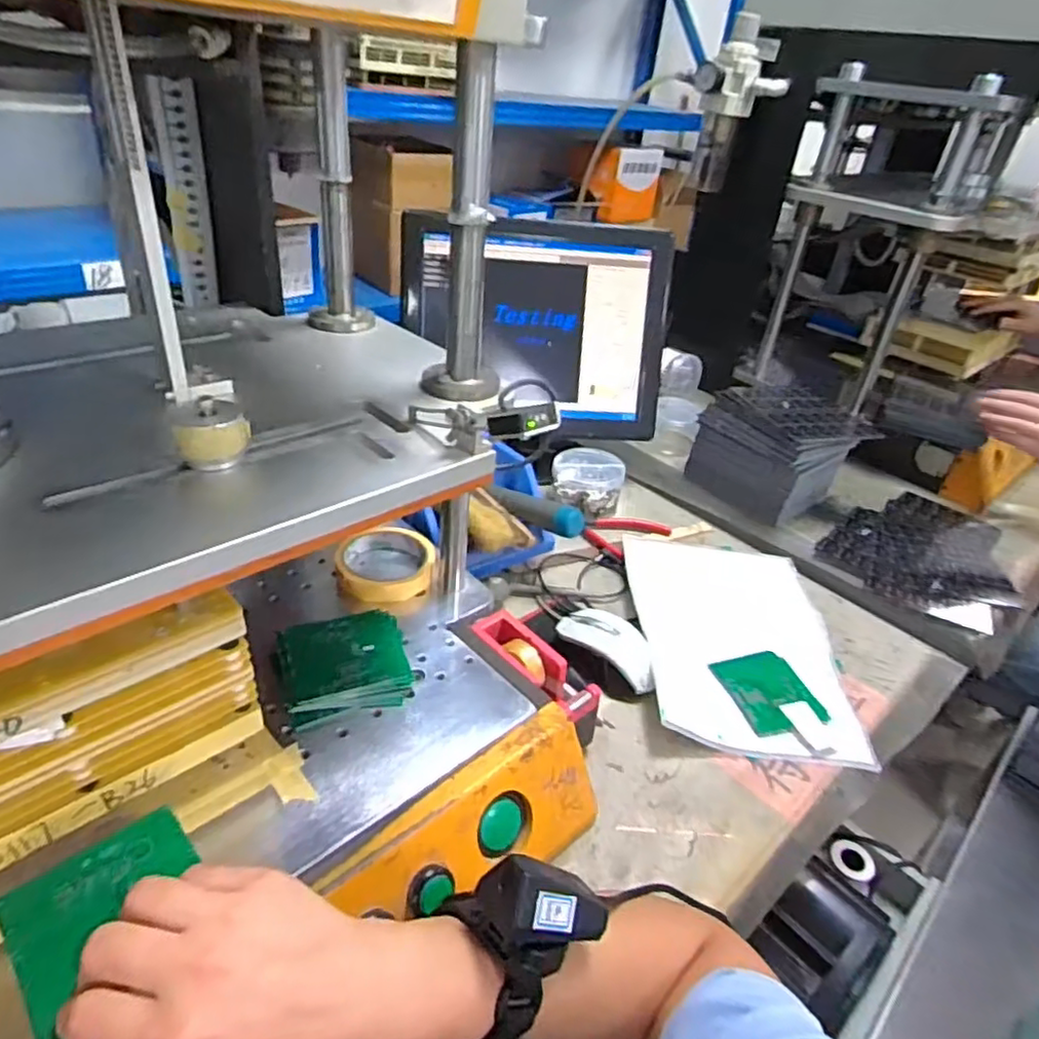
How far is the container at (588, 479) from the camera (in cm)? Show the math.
Edge pixels: (551, 481), (624, 481)
True size ≈ 9.8 cm
Size in pixels = 624 − 551 = 73 px
Focal length ≈ 680 px
Depth = focal length × true size ÷ size in pixels = 680 × 9.8 ÷ 73 = 91.3 cm
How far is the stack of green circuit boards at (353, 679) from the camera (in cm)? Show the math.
Edge pixels: (277, 684), (405, 650)
True size ≈ 10.5 cm
Size in pixels = √((405 − 277)² + (684 − 650)²) = 132 px
Depth = focal length × true size ÷ size in pixels = 680 × 10.5 ÷ 132 = 54.1 cm
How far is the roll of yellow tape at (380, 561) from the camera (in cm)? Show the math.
Edge pixels: (335, 562), (436, 562)
True size ≈ 9.7 cm
Size in pixels = 436 − 335 = 101 px
Depth = focal length × true size ÷ size in pixels = 680 × 9.7 ÷ 101 = 65.3 cm
